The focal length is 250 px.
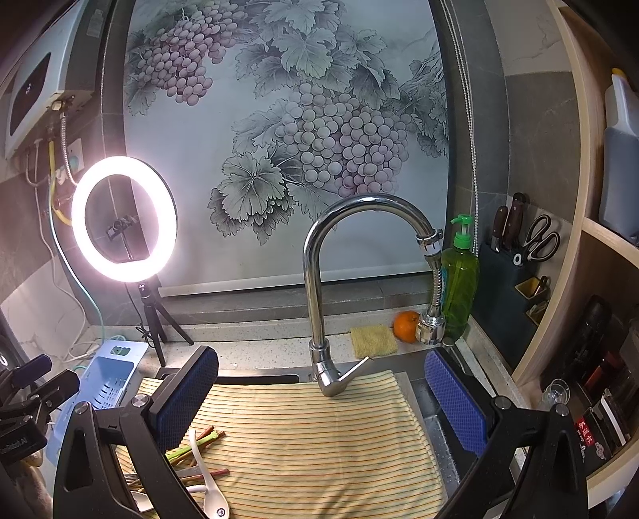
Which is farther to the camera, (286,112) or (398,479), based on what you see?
(286,112)

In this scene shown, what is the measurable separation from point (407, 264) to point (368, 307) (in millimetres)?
145

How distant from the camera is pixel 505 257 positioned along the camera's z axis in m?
0.403

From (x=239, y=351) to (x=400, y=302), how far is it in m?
0.393

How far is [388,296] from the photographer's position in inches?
21.54

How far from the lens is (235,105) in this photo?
0.381 metres

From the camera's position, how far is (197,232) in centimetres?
50.1

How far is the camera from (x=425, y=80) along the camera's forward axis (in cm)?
36.3

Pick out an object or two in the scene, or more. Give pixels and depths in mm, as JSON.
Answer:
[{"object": "sponge", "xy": [373, 340], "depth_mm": 502}, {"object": "chrome faucet", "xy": [313, 279], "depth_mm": 336}, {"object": "green soap bottle", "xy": [460, 284], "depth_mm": 423}, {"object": "knife block", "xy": [507, 279], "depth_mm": 395}, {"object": "bare cloth", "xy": [320, 439], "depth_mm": 308}]

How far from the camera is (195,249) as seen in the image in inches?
20.46

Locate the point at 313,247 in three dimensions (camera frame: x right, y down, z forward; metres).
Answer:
(-0.010, -0.038, 0.311)

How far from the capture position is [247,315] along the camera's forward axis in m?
0.547

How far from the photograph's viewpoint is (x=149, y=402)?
63 mm

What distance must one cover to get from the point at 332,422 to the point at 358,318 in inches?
10.39

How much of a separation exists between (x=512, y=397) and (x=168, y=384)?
49.1cm

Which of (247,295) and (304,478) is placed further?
(247,295)

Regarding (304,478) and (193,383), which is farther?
(304,478)

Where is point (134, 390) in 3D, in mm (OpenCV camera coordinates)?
(-383, 233, 360)
